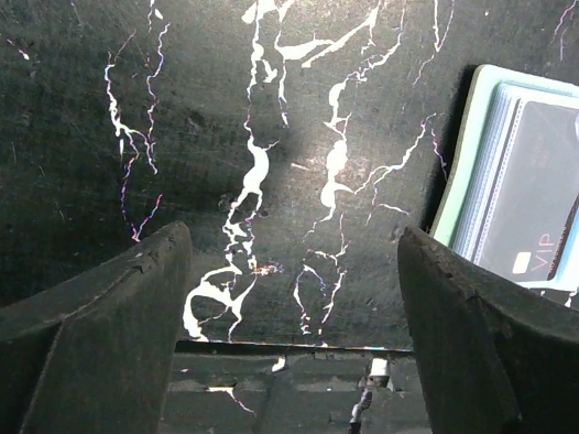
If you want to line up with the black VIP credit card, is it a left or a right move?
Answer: Right
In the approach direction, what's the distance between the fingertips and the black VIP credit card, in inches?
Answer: 2.6 inches
